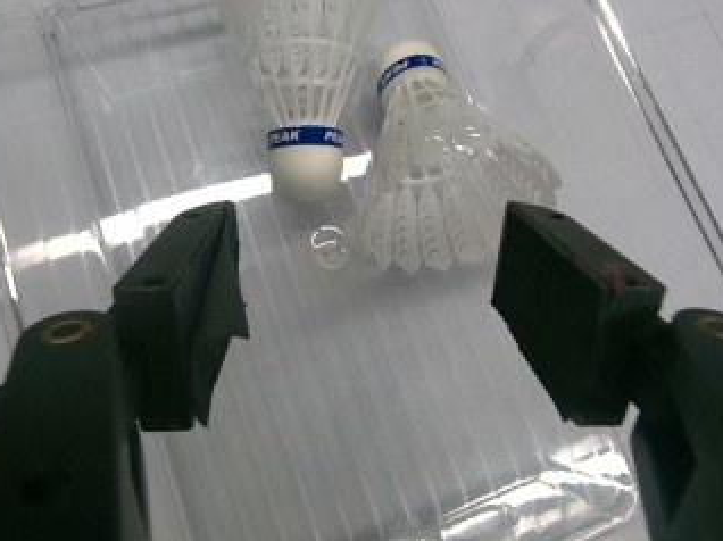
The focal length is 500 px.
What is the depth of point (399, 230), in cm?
17.9
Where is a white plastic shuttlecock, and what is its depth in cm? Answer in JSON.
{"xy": [437, 182], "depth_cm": 18.3}
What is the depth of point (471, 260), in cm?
18.2
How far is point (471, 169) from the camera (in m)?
0.18
